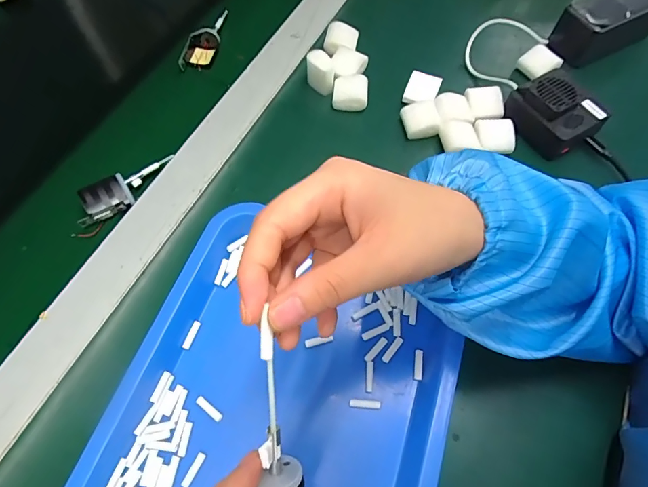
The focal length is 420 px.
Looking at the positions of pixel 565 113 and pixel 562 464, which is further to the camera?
pixel 565 113

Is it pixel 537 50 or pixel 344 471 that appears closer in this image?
pixel 344 471

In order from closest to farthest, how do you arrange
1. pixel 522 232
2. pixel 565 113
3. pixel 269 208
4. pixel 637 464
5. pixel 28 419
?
pixel 269 208
pixel 522 232
pixel 637 464
pixel 28 419
pixel 565 113

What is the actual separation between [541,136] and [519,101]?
0.042m

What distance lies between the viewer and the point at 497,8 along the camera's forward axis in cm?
57.3

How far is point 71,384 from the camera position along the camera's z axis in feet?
1.052

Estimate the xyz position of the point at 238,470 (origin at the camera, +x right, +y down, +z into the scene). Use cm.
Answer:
(-3.3, 8.7, 16.1)

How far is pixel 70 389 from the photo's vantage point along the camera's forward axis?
0.319 meters

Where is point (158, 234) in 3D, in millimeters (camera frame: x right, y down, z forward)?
(-151, -8, 380)

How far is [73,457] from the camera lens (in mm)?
301

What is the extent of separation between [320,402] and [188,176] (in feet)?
0.803

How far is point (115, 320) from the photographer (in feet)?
1.122

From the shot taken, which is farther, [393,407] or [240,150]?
[240,150]

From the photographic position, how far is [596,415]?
0.312 m

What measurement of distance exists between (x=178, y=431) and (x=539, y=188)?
288mm

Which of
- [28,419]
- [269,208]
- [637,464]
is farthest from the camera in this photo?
[28,419]

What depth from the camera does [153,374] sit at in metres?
0.313

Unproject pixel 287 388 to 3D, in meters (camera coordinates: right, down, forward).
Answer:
(-0.027, 0.107, 0.308)

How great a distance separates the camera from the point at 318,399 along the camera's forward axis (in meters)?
0.309

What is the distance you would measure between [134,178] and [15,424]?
0.732ft

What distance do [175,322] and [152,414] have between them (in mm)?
68

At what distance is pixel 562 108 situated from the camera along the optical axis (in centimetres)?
40.0

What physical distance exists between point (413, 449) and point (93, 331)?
0.870ft
